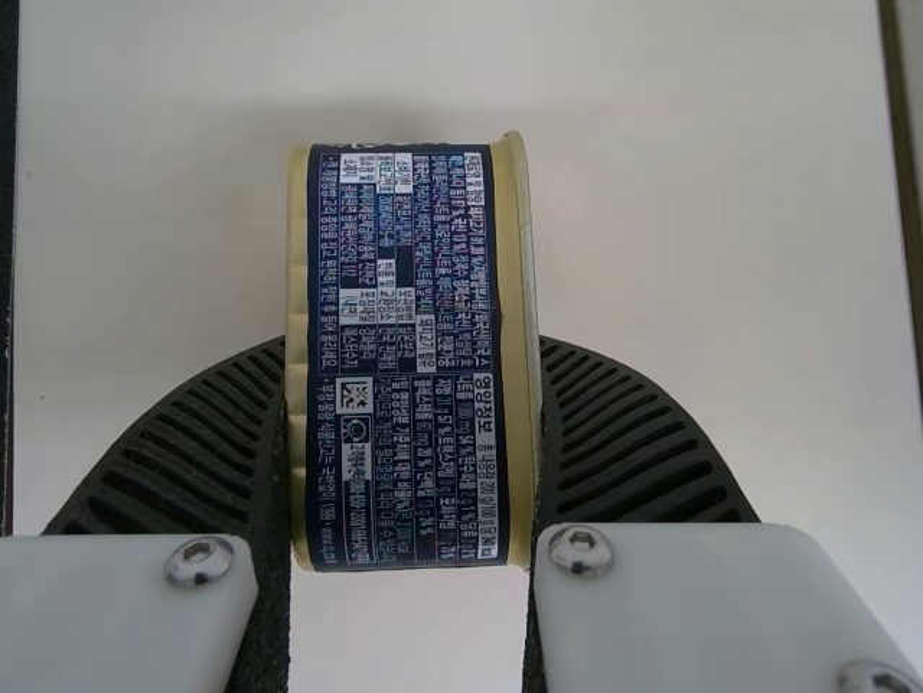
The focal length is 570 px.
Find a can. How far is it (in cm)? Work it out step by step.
Position in the image: (414, 376)
Endpoints: (407, 144), (417, 567)
Span in pixels = sqrt((417 - 407)^2 + (567 - 144)^2) = 423 px
Actual span ≈ 7.8 cm
Depth = focal length * actual span / span in pixels = 570 * 7.8 / 423 = 10.5 cm
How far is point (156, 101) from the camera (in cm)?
16.8
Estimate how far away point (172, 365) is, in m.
0.164
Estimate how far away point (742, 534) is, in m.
0.065
